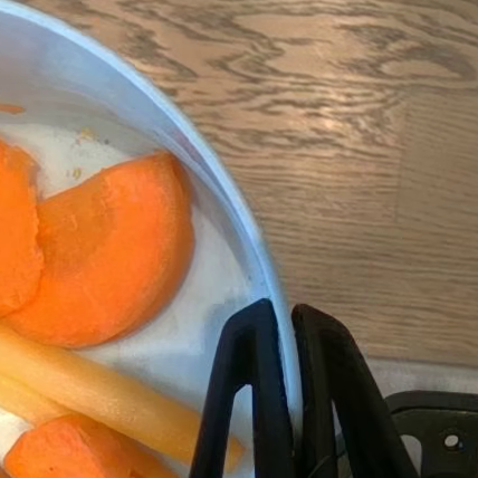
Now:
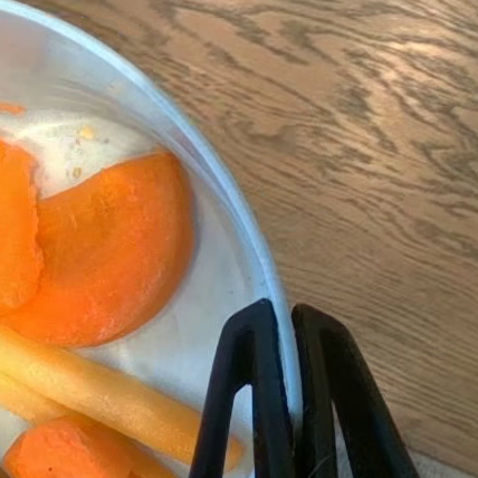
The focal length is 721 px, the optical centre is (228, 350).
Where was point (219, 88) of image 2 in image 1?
hidden
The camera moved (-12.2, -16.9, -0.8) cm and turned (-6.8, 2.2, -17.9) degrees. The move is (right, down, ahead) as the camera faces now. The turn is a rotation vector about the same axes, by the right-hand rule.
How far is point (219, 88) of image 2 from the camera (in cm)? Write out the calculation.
Match in image 1: hidden, so can't triangulate
Estimated depth ~ 69.5 cm
